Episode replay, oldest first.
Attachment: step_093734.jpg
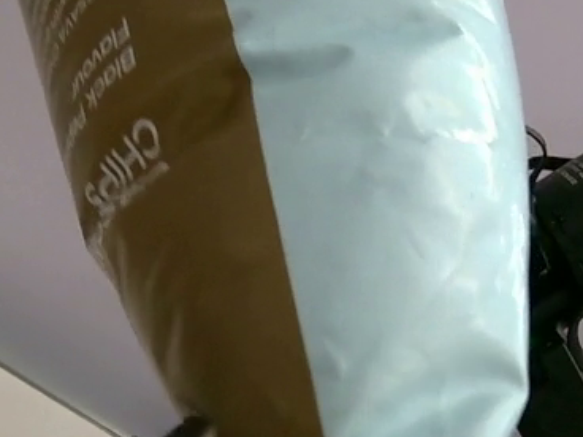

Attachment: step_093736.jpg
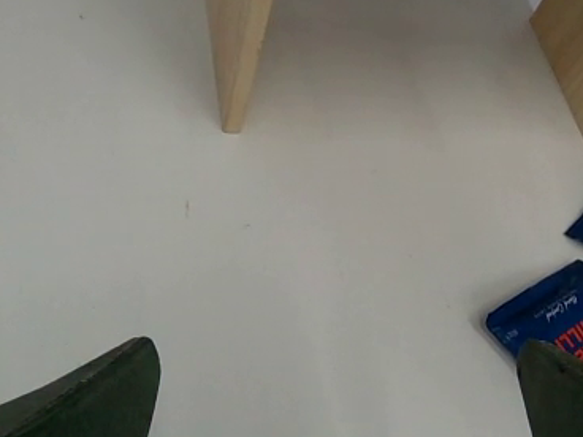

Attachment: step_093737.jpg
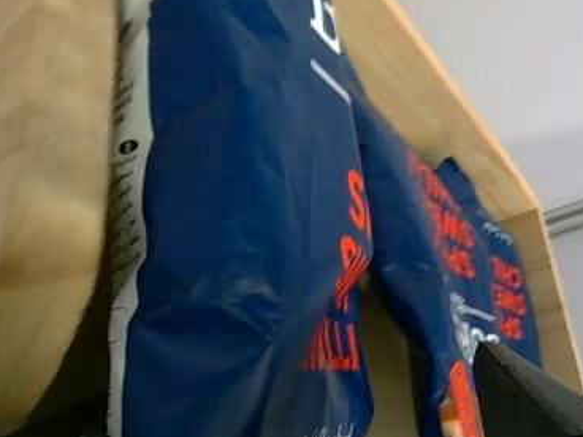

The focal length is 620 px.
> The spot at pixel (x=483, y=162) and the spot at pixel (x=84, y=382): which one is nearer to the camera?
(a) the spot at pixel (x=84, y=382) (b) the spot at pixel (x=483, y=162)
(a) the spot at pixel (x=84, y=382)
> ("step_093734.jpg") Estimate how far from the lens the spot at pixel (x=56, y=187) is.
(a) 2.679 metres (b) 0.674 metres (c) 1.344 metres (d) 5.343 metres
(b) 0.674 metres
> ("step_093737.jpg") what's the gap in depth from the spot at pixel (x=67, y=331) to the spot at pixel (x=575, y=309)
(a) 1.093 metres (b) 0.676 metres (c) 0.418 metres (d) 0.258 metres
(b) 0.676 metres
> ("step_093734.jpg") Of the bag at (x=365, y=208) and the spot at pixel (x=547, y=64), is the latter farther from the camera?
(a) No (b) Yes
(b) Yes
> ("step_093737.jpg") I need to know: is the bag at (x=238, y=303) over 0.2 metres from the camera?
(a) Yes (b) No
(b) No
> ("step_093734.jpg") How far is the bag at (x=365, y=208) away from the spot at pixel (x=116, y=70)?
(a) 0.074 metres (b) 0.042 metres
(b) 0.042 metres
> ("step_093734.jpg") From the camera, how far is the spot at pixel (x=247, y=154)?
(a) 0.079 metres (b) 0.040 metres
(a) 0.079 metres
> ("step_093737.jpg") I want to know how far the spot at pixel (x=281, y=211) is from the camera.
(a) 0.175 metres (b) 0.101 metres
(b) 0.101 metres
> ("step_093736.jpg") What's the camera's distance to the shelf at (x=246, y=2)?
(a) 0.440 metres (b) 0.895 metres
(a) 0.440 metres
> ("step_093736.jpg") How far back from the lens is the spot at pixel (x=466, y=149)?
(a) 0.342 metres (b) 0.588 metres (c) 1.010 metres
(b) 0.588 metres
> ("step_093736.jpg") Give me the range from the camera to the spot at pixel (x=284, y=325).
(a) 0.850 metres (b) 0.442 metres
(b) 0.442 metres
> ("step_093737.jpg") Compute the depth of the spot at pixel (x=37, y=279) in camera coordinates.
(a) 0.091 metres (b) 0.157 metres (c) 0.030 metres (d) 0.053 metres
(a) 0.091 metres
